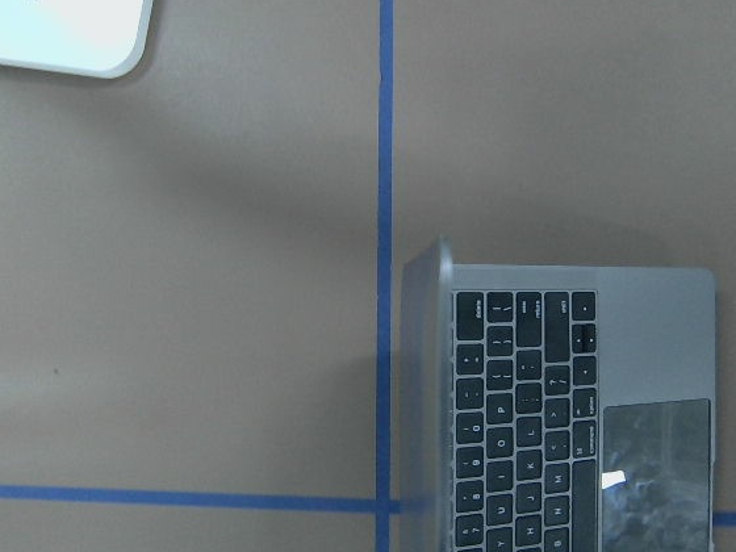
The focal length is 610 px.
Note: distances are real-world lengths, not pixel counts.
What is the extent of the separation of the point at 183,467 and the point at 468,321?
233mm

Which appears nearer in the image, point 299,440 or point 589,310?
point 589,310

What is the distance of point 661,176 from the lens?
416mm

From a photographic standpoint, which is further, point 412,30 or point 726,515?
point 412,30

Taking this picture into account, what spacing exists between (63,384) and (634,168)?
1.451ft

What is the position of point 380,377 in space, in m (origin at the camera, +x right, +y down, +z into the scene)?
(0.009, 0.072, 0.428)

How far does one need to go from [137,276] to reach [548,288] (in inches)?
11.76

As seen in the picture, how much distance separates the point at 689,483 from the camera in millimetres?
388

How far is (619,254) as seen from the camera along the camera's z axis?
0.413 metres

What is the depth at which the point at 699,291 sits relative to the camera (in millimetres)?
401

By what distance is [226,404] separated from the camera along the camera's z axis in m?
0.443

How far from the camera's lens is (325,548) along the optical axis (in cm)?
42.2

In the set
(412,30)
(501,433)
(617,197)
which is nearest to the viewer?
(501,433)

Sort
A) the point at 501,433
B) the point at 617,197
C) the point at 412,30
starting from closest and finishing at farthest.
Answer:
the point at 501,433
the point at 617,197
the point at 412,30

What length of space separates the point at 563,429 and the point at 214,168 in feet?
1.013

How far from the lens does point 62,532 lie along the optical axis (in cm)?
44.8

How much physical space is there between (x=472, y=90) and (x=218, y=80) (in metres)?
0.191

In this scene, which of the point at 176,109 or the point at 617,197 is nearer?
the point at 617,197

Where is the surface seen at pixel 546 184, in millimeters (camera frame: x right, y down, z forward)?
(124, -64, 424)

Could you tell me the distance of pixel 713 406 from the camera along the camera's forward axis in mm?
393

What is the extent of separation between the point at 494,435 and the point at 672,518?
133mm

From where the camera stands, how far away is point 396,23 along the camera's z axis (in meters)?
0.456

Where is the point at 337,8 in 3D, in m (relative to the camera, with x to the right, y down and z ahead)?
(-0.023, -0.200, 0.464)
